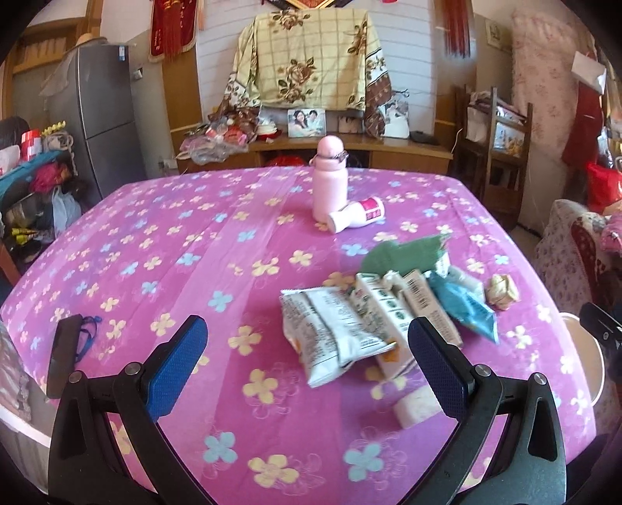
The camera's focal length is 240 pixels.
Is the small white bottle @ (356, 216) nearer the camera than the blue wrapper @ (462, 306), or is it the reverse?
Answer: The blue wrapper.
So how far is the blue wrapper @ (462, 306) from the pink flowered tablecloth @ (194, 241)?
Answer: 461 millimeters.
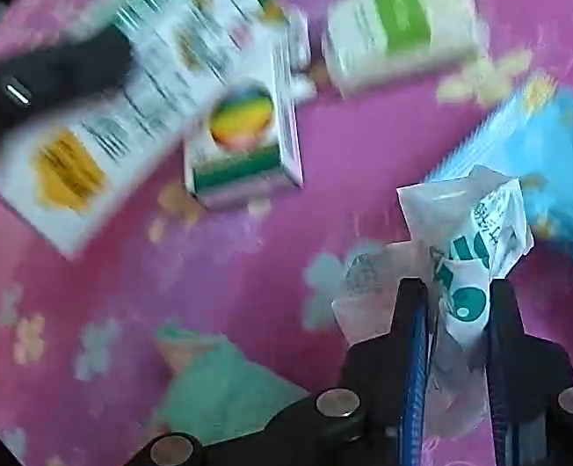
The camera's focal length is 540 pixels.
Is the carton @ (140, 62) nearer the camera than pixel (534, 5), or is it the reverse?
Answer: The carton @ (140, 62).
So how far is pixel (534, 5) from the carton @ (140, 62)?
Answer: 187 millimeters.
